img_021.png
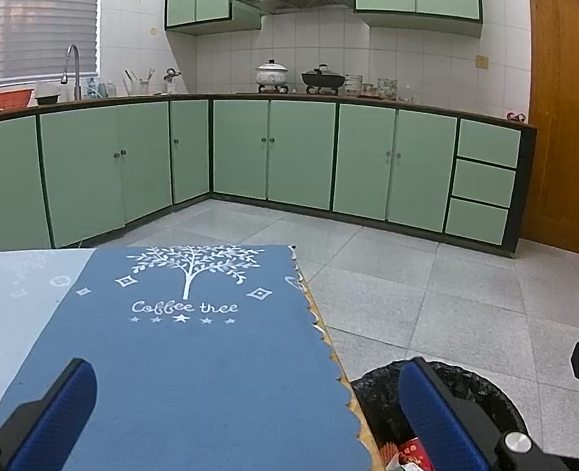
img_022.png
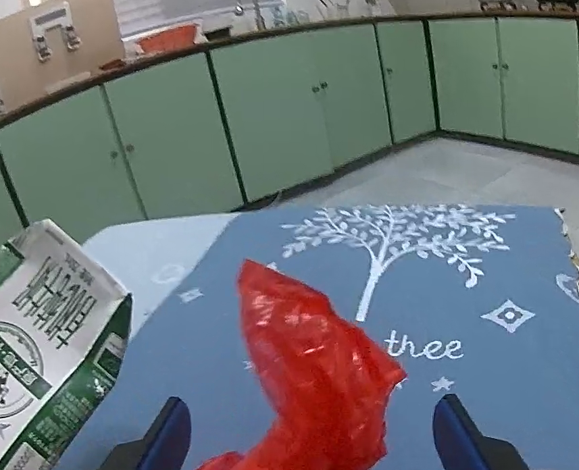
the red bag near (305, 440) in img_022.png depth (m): 0.11
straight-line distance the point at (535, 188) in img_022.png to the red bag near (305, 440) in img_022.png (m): 1.83
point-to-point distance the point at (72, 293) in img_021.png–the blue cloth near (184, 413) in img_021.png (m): 0.27
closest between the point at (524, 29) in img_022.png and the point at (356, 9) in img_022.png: point at (524, 29) in img_022.png
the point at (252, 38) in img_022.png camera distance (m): 1.62
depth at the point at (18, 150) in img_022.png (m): 1.23
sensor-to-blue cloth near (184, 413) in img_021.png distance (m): 0.29
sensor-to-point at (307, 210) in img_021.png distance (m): 2.57
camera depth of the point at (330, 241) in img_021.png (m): 2.15
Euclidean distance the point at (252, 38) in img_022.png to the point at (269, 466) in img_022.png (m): 1.76
